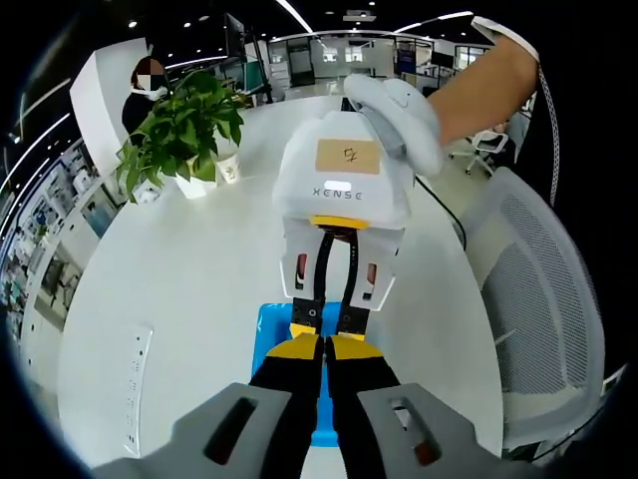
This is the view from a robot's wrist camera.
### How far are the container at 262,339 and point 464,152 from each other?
2.591 meters

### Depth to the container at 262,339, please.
0.222 meters

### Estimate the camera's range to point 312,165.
0.082 meters

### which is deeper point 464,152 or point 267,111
point 464,152

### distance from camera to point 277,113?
1.055 meters

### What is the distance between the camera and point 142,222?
0.501 meters

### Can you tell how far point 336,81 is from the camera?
4.444 meters

